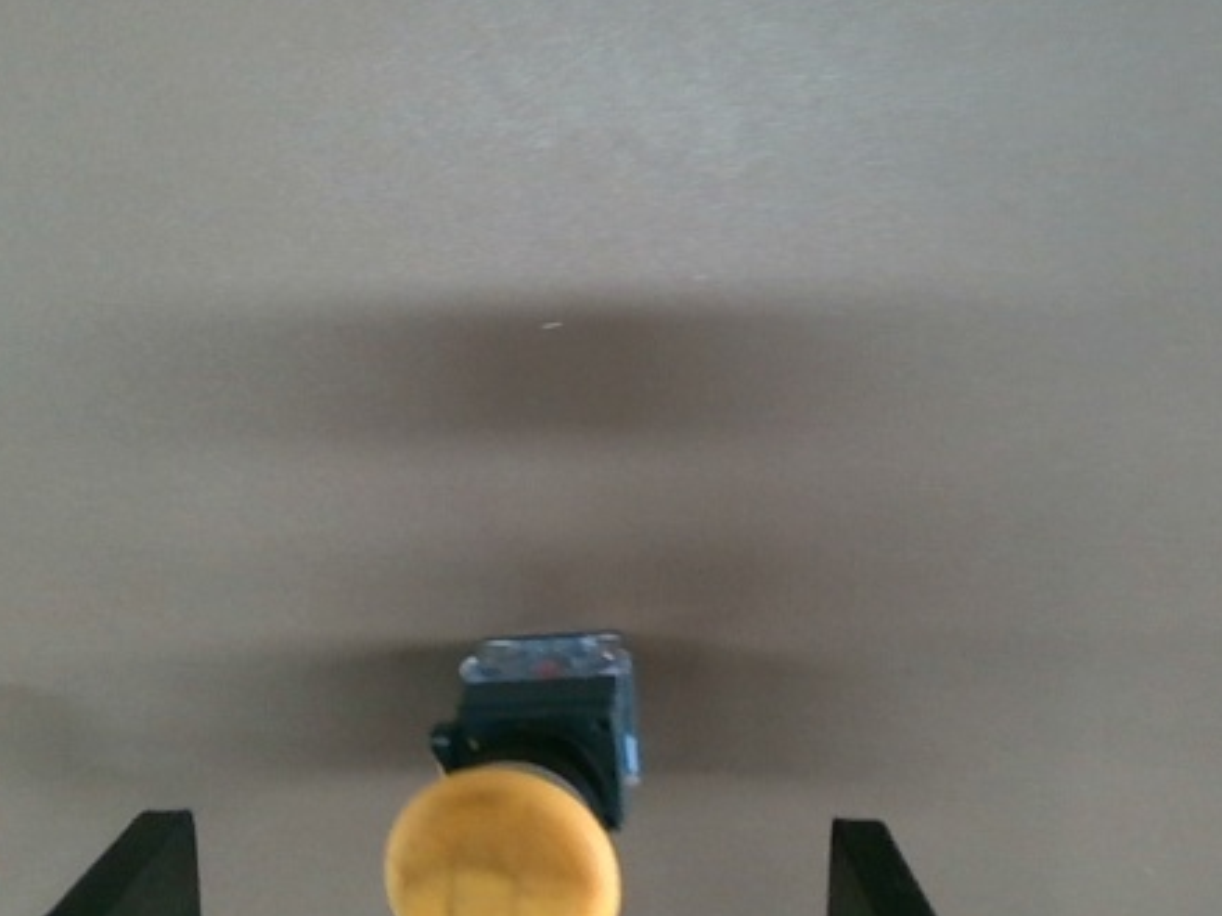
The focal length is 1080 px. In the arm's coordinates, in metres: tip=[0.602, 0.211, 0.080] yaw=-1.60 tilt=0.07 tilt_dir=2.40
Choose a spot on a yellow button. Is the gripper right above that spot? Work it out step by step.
Yellow button: at (496, 861)
Going straight down, the gripper lands at: (527, 823)
Offset right in the image ≈ -0.005 m
Offset up in the image ≈ -0.007 m
Image right, in the arm's axes = (cos(yaw), sin(yaw)) = (cos(-1.60), sin(-1.60)) = (-0.029, -1.000)
Image up, in the arm's axes = (-sin(yaw), cos(yaw)) = (1.000, -0.029)
Move = offset right × image right + offset up × image up = -0.005 × (-0.029, -1.000) + (-0.007) × (1.000, -0.029) = (-0.007, 0.005) m
Goal = tip + move = (0.602, 0.211) + (-0.007, 0.005) = (0.595, 0.216) m
Length of the move = √((-0.007)² + 0.005²) = 0.009 m
Lined up (within 0.02 m)? 0.009 < 0.02, so yes
